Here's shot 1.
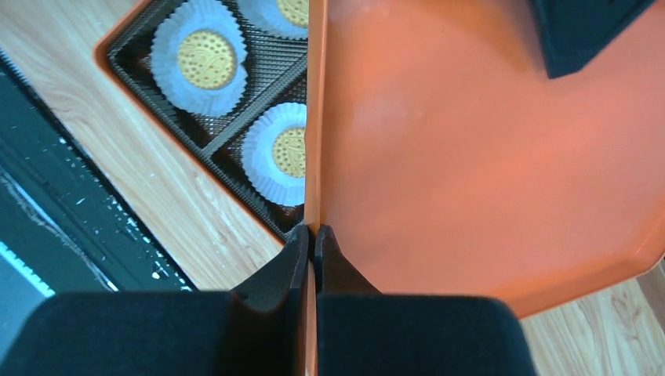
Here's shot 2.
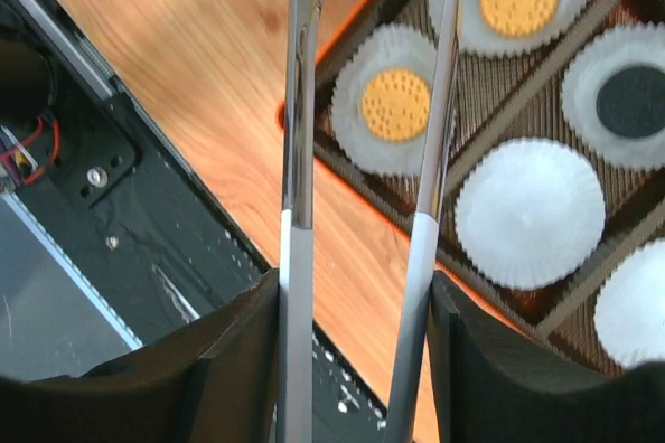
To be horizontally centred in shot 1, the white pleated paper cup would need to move right.
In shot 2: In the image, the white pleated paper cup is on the right.
